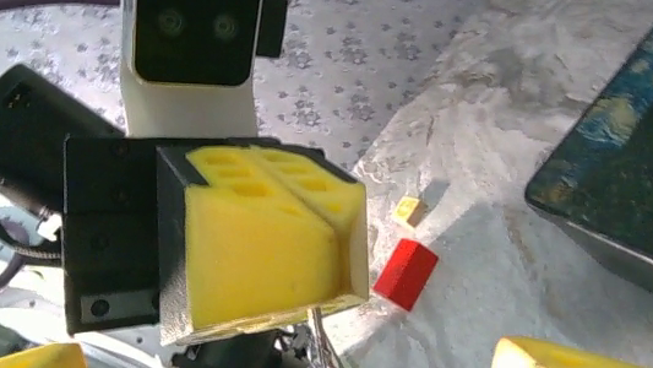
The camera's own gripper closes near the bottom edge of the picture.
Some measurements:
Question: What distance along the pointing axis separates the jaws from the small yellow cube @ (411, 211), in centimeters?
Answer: ~38.0 centimeters

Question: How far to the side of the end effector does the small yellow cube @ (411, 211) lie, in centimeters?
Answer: right by 13.4 centimeters

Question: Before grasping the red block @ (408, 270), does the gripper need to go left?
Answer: no

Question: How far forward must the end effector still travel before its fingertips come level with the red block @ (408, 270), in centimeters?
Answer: ~29.8 centimeters

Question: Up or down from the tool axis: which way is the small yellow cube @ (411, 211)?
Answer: down

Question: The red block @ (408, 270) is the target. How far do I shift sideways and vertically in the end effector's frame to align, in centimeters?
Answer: right by 11.4 centimeters, down by 19.2 centimeters

